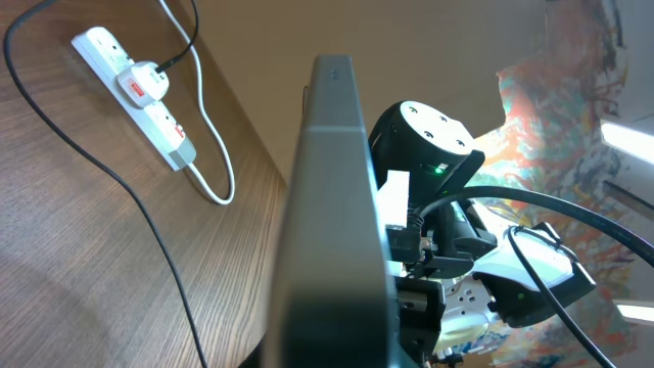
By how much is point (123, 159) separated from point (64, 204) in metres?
0.104

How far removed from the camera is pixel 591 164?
8.509ft

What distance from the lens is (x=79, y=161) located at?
340 millimetres

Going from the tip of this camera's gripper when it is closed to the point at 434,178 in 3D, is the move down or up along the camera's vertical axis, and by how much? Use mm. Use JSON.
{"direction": "up", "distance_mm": 38}

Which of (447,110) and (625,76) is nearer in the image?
(447,110)

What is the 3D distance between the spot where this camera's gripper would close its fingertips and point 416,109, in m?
0.169

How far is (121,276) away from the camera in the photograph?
0.334m

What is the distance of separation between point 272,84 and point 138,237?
581 millimetres

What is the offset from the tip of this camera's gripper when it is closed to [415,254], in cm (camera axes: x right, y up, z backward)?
(4.2, 0.1, -6.1)

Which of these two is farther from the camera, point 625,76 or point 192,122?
point 625,76

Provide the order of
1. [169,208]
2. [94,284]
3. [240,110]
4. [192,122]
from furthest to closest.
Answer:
[240,110]
[192,122]
[169,208]
[94,284]

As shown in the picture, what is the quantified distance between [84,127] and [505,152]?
2.736m

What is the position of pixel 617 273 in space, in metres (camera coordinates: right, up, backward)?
(2.691, -0.824, -3.042)

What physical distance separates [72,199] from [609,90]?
3.073 m

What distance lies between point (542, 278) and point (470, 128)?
645mm

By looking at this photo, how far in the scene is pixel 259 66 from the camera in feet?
2.728

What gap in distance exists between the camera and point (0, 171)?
26.7cm

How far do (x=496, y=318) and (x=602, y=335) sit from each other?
13.296ft

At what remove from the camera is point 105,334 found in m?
0.296

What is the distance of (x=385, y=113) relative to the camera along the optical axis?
23.0 cm

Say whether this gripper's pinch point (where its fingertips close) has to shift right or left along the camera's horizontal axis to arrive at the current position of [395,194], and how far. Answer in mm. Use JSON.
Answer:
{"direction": "right", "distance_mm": 33}

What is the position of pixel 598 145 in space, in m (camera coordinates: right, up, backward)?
(2.076, 0.300, -2.516)

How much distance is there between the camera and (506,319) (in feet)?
1.428

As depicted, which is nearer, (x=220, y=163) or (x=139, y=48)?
(x=139, y=48)

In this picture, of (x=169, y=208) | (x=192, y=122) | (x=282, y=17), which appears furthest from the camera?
(x=282, y=17)

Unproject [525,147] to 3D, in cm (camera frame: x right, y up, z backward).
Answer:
(152.2, 28.4, -253.1)

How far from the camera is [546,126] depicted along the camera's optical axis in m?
2.447
